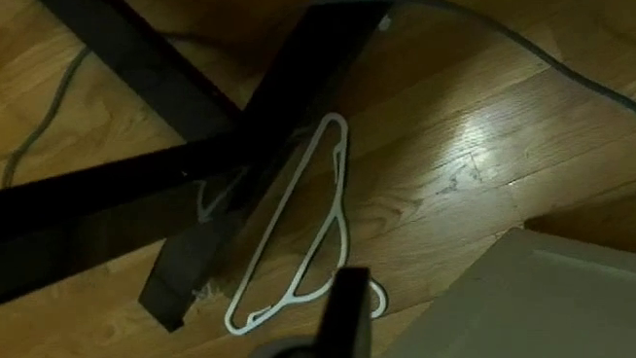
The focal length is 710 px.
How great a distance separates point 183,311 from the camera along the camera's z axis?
1096 mm

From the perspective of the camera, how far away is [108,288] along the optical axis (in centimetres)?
134.4

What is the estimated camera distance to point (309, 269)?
1.108 meters

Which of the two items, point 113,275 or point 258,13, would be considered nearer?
point 258,13

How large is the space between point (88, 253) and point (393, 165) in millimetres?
427

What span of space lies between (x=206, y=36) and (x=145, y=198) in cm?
42.8

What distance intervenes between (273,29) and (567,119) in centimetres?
43.4

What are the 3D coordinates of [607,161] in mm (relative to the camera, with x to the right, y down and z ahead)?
(357, -23, 847)

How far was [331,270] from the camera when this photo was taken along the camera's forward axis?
42.88 inches

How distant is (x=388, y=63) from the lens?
3.174 feet

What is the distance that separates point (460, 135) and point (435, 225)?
0.134 metres

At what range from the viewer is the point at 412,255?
1.012m

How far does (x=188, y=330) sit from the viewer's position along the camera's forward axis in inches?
49.95

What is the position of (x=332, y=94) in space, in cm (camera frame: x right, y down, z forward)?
(2.1, -11.2, 97.2)

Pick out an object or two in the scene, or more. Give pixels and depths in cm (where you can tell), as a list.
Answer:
- white hanger (293, 296)
- wood floor (467, 183): 94.7 cm

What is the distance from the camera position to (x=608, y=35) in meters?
0.818

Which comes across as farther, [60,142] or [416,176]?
[60,142]

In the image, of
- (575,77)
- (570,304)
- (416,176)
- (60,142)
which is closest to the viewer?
(570,304)
